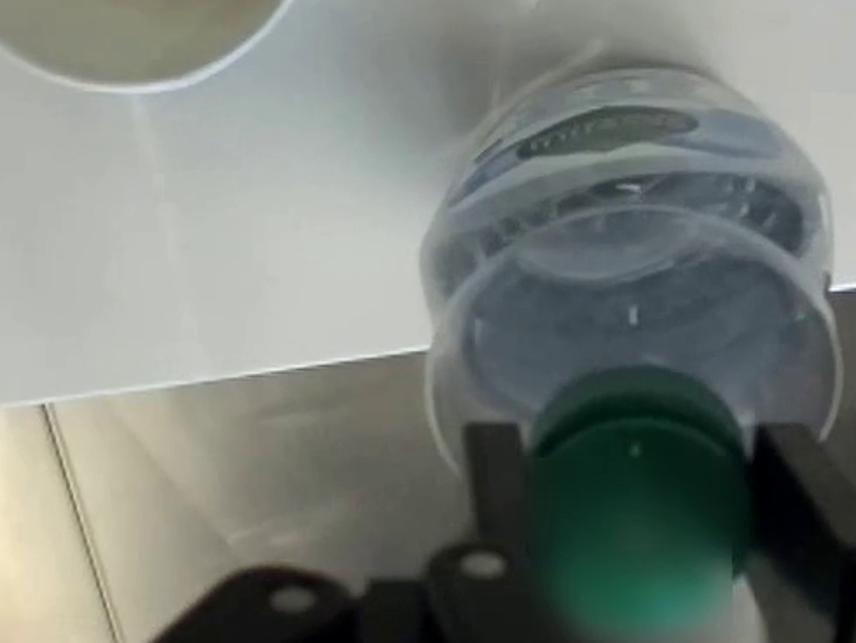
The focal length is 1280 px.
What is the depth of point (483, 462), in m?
0.152
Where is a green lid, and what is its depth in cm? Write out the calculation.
Location: (645, 511)
Opposite edges: (622, 370), (653, 635)
Size in the image = √((653 − 622)² + (635 − 370)²) = 267 px
Physical size ≈ 3.5 cm
Depth = focal length × physical size / size in the image = 1280 × 3.5 / 267 = 16.8 cm
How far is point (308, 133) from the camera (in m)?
0.378
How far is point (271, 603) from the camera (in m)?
0.117
